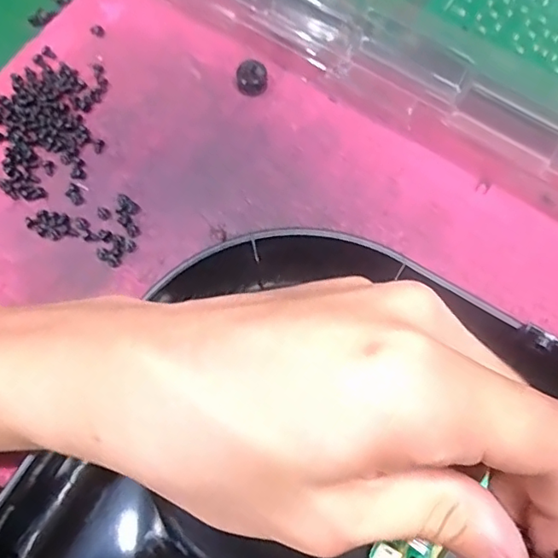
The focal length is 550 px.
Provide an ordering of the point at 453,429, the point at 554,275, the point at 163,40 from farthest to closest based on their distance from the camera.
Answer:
the point at 163,40 → the point at 554,275 → the point at 453,429

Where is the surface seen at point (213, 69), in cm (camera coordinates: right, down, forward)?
(-3.2, -10.2, 27.0)

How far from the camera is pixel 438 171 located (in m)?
0.254

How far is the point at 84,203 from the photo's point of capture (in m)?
0.249

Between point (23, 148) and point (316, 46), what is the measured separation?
0.144m

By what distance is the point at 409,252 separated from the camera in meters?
0.244

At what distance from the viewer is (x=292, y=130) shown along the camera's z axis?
26.1 centimetres

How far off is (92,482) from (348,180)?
0.166 metres

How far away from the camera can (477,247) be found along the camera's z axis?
247mm

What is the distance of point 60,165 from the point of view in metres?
0.254

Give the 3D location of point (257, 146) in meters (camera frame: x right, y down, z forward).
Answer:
(-0.010, -0.062, 0.259)

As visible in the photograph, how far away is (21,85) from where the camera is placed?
26.1 centimetres

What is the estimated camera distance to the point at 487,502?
13.6 cm

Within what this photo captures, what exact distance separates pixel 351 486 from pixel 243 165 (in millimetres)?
167

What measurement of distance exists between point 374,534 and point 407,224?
0.148 m

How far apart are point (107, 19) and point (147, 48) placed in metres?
0.028

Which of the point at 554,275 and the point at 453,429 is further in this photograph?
the point at 554,275

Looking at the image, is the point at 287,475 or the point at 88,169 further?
the point at 88,169

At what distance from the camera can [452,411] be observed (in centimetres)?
10.8

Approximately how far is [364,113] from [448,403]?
0.186 meters

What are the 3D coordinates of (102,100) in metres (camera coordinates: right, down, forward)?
(-0.084, -0.086, 0.264)

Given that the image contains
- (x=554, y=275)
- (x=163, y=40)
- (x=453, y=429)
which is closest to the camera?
(x=453, y=429)

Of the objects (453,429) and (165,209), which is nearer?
(453,429)
